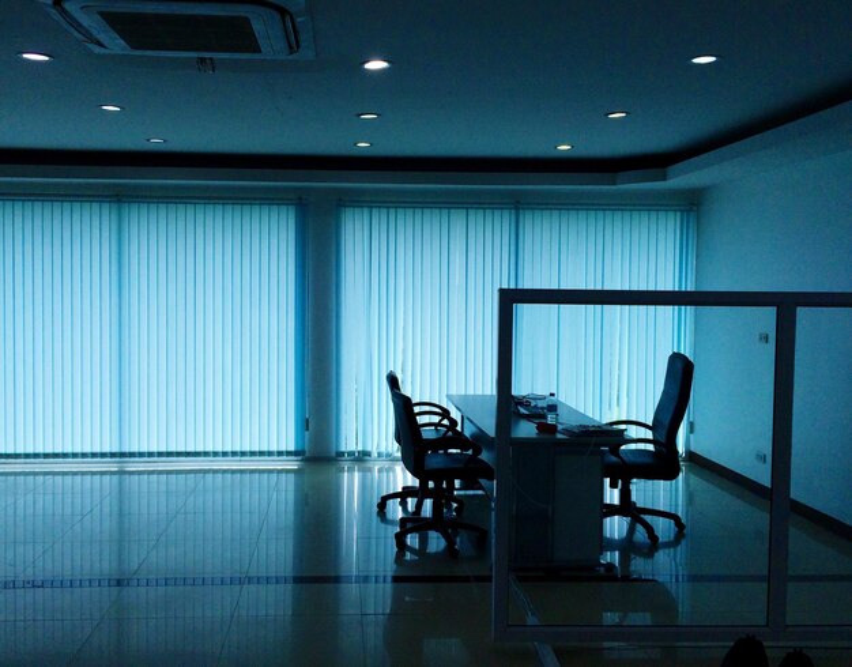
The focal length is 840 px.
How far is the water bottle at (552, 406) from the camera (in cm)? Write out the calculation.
Edge pixels: (551, 392), (551, 424)
Physical size ≈ 22.0 cm
Apparent size = 424 − 392 = 32 px
Distance from the camera = focal length × physical size ÷ apparent size = 840 × 22.0 ÷ 32 = 577.5 cm
